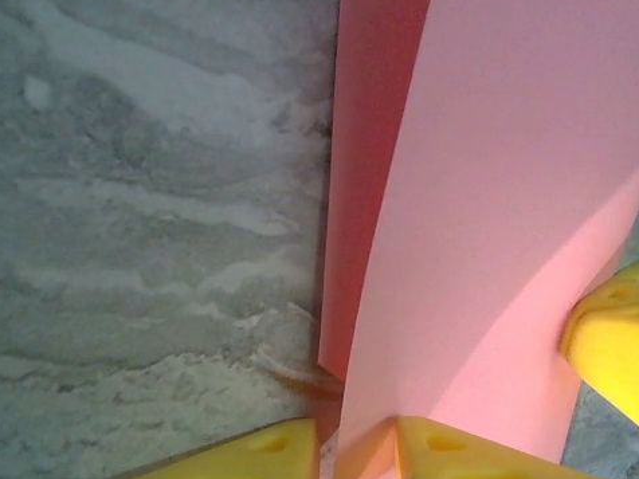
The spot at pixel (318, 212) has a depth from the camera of 7.7 cm.
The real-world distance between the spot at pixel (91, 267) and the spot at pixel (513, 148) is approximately 7.1 cm.
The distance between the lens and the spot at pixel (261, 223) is 7.2 cm.
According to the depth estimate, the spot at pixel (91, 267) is 6.2 cm from the camera.
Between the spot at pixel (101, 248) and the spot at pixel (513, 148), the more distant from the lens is the spot at pixel (513, 148).
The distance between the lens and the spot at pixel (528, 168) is 9.7 cm.
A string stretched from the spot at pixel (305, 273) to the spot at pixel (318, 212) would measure 1.0 cm.
